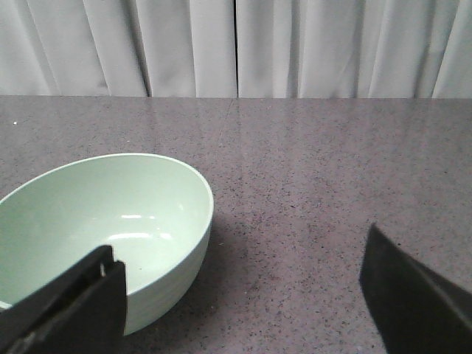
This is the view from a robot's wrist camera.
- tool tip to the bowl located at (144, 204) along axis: 27.2 cm
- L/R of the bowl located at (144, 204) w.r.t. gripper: left
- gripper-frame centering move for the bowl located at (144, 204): left 10.5 cm and down 11.2 cm
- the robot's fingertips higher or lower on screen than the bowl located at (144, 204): lower
